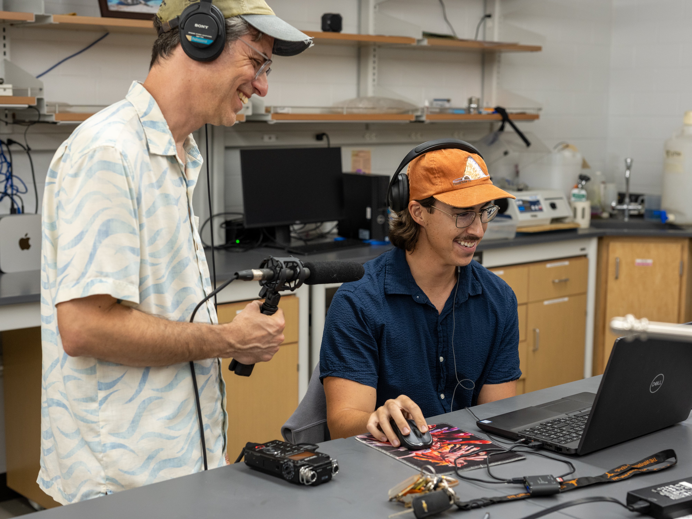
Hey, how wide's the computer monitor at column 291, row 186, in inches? approx. 16.1 in
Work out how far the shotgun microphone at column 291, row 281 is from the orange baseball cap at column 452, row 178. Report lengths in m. approx. 0.724 m
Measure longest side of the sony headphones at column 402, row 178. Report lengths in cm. approx. 24.0 cm
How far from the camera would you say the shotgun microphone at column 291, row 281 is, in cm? approx. 230.2 cm
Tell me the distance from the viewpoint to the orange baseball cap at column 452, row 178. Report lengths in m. approx. 2.857 m
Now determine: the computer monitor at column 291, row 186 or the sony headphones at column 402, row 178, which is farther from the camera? the computer monitor
